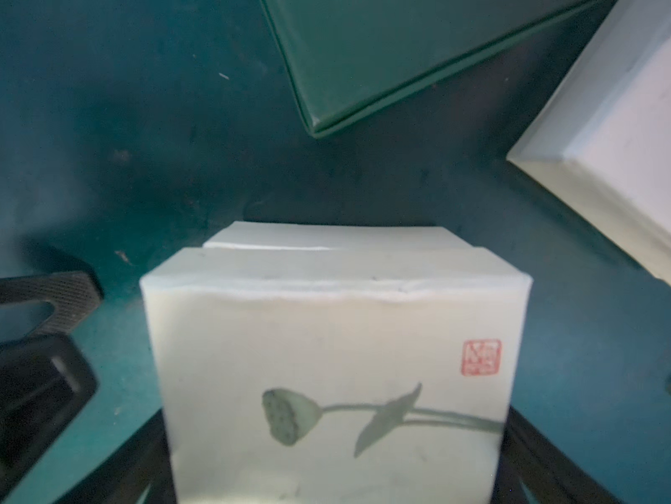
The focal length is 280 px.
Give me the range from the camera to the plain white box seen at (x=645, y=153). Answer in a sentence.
The picture puts the plain white box seen at (x=645, y=153) at a depth of 7.9 cm.
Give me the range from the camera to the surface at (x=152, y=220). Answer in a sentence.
The picture puts the surface at (x=152, y=220) at a depth of 11.5 cm.
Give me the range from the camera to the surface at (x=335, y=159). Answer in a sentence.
The picture puts the surface at (x=335, y=159) at a depth of 11.1 cm.
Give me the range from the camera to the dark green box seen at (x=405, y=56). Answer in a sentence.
The picture puts the dark green box seen at (x=405, y=56) at a depth of 7.2 cm.
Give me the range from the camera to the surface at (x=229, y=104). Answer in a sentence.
The picture puts the surface at (x=229, y=104) at a depth of 10.5 cm.
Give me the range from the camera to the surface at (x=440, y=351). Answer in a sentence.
The picture puts the surface at (x=440, y=351) at a depth of 7.1 cm.
